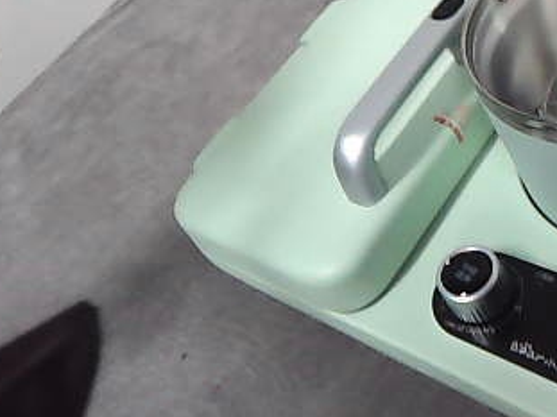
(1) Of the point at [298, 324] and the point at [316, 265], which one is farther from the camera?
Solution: the point at [298, 324]
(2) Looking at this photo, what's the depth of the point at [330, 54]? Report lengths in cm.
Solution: 53.7 cm
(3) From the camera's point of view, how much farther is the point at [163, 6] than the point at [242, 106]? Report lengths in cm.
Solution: 20.5 cm
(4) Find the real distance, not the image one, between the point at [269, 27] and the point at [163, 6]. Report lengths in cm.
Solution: 19.4 cm
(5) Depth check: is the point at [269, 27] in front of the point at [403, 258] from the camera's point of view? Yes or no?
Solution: no
